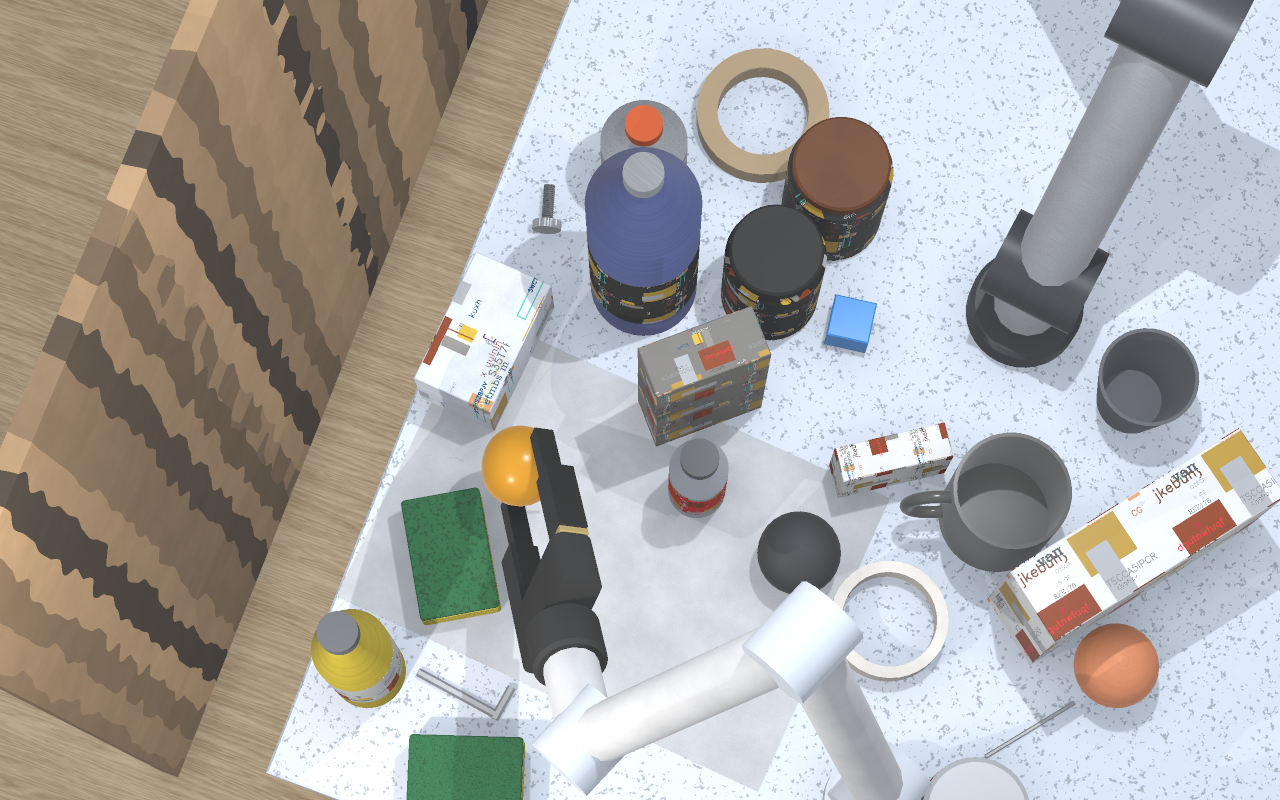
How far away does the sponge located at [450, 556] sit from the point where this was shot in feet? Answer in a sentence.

Seen from the camera, the sponge located at [450, 556] lies at a depth of 7.2 ft.

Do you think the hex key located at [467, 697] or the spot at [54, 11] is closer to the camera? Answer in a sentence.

Of the two, the hex key located at [467, 697] and the spot at [54, 11], the one nearest the camera is the hex key located at [467, 697].

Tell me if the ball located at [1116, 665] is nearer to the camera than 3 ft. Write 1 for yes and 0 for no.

0

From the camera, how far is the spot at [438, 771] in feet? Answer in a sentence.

The distance between the camera and the spot at [438, 771] comes out to 7.1 ft.

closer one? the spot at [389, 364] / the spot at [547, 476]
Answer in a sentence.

The spot at [389, 364] and the spot at [547, 476] differ in depth, and the closer of them is the spot at [547, 476].

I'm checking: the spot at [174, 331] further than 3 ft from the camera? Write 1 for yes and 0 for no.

1

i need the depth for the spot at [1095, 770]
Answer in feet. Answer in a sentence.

Looking through the camera, the spot at [1095, 770] is about 7.2 ft away.

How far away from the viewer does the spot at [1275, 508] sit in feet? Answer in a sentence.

The spot at [1275, 508] lies at roughly 7.3 ft from the camera.

